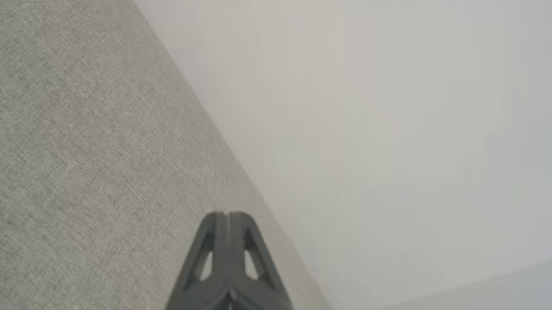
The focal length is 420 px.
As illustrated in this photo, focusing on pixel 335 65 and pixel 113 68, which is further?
pixel 335 65

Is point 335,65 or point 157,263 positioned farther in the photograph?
point 335,65

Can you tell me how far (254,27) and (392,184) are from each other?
0.329 meters

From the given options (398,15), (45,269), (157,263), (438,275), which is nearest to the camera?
(45,269)

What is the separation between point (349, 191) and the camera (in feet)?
2.321

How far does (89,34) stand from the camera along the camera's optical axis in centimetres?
28.6

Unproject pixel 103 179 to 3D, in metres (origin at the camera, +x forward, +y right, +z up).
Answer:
(0.234, -0.099, -0.014)

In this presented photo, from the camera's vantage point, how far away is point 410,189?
0.693 m

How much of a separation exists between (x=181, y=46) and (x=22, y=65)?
38.7 centimetres

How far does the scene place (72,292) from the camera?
190 mm

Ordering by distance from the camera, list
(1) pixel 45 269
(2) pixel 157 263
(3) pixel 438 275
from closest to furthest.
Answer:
(1) pixel 45 269, (2) pixel 157 263, (3) pixel 438 275

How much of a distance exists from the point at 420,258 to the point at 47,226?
0.699 metres

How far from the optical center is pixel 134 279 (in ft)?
0.745

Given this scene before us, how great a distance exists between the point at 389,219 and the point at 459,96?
0.236 metres

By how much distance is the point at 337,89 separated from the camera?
616mm

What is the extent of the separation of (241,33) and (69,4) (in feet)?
1.039

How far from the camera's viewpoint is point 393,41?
0.570m

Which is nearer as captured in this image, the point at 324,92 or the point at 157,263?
the point at 157,263

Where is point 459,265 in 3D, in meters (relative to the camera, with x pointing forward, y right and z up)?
(0.769, 0.318, -0.194)

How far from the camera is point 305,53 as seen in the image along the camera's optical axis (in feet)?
1.935

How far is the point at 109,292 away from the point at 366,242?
61.1 cm

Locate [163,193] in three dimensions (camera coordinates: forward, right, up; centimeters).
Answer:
(28.6, -7.8, -2.6)

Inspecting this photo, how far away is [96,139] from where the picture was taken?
9.56 inches
